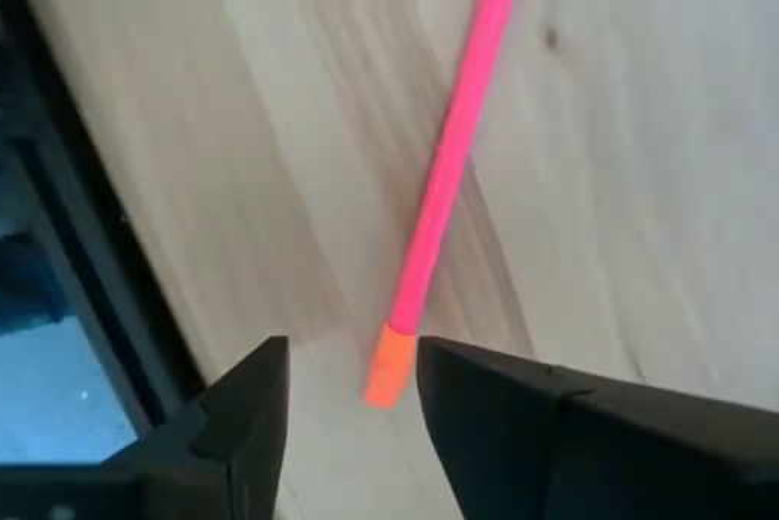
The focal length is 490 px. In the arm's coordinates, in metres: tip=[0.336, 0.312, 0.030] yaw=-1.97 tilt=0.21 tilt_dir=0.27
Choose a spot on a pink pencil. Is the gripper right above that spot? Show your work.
Pink pencil: at (397, 341)
Spot straight below the gripper: (371, 309)
Gap right in the image: about 0.008 m
Gap up in the image: about -0.009 m
Image right, in the arm's axes = (cos(yaw), sin(yaw)) = (cos(-1.97), sin(-1.97)) = (-0.389, -0.921)
Image up, in the arm's axes = (-sin(yaw), cos(yaw)) = (0.921, -0.389)
Move = gap right * image right + gap up * image up = 0.008 * (-0.389, -0.921) + (-0.009) * (0.921, -0.389) = (-0.011, -0.004) m
Target = tip + move = (0.336, 0.312) + (-0.011, -0.004) = (0.325, 0.308) m
Distance to move = sqrt((-0.011)^2 + (-0.004)^2) = 0.012 m
Lined up (within 0.02 m)? 0.012 < 0.02, so yes
